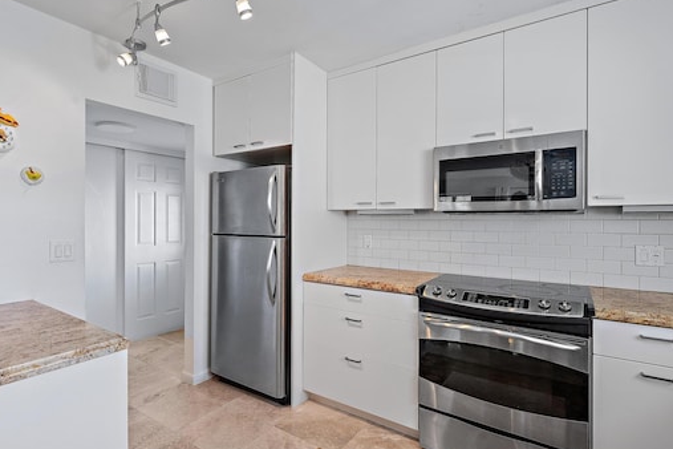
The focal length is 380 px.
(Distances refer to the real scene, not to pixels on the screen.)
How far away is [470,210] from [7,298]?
2569 millimetres

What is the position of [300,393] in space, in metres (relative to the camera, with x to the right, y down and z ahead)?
(-0.26, 1.20, 2.68)

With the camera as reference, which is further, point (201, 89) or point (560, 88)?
point (201, 89)

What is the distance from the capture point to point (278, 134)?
8.67 ft

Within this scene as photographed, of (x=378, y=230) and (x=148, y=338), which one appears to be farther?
(x=148, y=338)

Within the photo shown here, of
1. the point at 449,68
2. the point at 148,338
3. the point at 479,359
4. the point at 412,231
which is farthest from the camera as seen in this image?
the point at 148,338

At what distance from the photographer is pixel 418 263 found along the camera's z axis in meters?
2.84

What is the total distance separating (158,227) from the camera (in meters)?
4.16

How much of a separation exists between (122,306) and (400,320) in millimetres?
3100

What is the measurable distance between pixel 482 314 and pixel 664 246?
1.08 m

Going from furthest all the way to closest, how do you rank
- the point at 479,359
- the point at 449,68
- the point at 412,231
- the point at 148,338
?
the point at 148,338, the point at 412,231, the point at 449,68, the point at 479,359

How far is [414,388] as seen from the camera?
222 cm

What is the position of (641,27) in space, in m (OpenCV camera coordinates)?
(1.48, -0.96, 1.92)

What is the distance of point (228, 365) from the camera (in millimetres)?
2850

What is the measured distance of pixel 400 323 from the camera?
7.42ft

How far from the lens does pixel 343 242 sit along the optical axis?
3.13 m

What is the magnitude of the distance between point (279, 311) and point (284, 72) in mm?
1666

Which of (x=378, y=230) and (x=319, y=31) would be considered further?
(x=378, y=230)

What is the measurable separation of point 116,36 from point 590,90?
8.98 ft

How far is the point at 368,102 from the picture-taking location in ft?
8.95

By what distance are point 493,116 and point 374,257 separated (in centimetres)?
132

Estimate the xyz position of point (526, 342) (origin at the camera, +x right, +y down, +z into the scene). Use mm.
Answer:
(892, 555, 1844)

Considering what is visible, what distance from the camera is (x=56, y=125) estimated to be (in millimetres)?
2054
